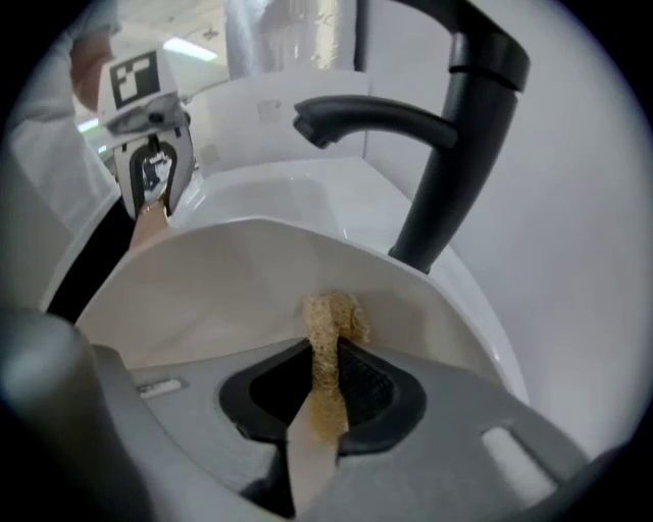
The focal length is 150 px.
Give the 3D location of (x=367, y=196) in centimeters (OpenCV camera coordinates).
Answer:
(6.4, -10.3, 23.1)

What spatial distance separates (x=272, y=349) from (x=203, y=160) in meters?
0.530

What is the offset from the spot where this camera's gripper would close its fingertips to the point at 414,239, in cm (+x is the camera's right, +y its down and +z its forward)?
(7.3, -6.9, 0.1)

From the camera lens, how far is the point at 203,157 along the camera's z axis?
31.8 cm

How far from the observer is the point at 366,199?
227mm

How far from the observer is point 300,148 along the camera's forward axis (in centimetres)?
35.8

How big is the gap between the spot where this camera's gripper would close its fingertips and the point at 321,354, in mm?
16

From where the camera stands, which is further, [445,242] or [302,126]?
[445,242]

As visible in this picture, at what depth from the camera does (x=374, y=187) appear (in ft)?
0.814

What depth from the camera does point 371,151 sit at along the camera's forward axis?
0.344 metres

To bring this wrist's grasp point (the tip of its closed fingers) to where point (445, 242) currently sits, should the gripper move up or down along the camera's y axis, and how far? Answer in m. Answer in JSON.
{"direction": "up", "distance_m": 0.067}

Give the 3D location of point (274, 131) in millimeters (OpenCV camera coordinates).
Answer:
(-136, -334, 316)

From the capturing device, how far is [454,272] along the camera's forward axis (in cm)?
13.7

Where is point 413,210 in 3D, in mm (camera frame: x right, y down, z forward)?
(61, -36, 98)

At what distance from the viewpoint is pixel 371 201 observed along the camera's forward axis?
0.222 m

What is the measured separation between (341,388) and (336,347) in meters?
0.031

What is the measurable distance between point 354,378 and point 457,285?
0.133 meters

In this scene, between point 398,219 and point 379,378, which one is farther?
point 398,219

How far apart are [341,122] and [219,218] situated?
26.2cm

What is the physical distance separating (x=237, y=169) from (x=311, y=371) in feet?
1.545

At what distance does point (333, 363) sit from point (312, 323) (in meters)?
0.031

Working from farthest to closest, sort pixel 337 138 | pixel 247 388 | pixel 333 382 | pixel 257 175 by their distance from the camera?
1. pixel 257 175
2. pixel 333 382
3. pixel 337 138
4. pixel 247 388

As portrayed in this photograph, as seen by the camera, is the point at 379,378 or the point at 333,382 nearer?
the point at 379,378

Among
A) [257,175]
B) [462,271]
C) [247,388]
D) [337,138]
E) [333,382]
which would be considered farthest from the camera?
[257,175]

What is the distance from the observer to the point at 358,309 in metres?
0.114

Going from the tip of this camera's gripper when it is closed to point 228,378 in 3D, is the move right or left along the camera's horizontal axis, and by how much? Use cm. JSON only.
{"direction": "left", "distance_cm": 3.3}

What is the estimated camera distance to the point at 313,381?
0.091 m
